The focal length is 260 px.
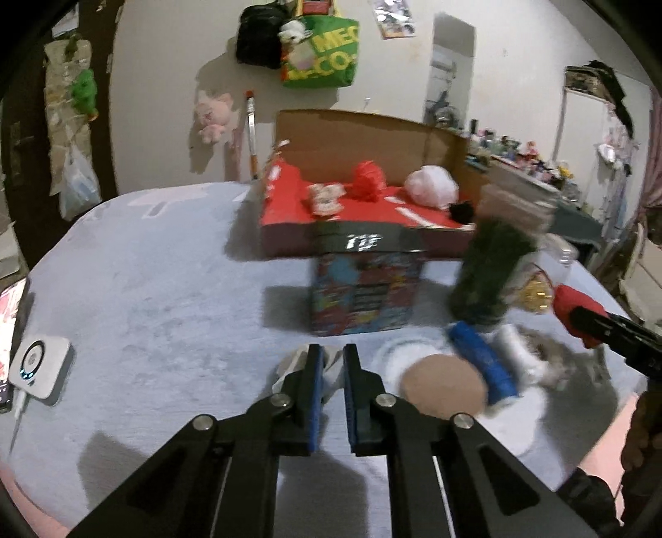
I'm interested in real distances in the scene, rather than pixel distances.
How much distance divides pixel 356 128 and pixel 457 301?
352 mm

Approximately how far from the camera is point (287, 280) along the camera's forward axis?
208 mm

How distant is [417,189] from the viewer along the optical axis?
37.4 cm

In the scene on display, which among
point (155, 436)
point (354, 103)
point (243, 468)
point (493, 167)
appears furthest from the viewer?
point (354, 103)

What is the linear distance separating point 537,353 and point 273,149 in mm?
425

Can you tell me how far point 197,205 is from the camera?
0.327 meters

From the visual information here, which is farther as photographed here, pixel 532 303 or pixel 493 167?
pixel 532 303

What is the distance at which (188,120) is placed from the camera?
918 mm

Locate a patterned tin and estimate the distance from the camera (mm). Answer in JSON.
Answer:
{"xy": [364, 290], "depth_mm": 149}

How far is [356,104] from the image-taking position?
1.031m

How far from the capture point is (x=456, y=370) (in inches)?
5.51

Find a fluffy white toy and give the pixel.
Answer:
(555, 364)

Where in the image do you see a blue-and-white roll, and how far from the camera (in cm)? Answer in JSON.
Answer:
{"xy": [482, 364], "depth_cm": 13.9}

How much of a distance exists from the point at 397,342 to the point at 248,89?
129.7 centimetres

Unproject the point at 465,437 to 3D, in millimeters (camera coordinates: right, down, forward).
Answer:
(38, 43, 56)

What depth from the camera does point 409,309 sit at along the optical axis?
0.168 metres

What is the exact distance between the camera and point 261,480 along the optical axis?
0.146 ft

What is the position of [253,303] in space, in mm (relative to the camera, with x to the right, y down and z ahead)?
(-59, 12, 184)

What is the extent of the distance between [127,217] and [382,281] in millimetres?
388

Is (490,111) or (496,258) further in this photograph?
(490,111)
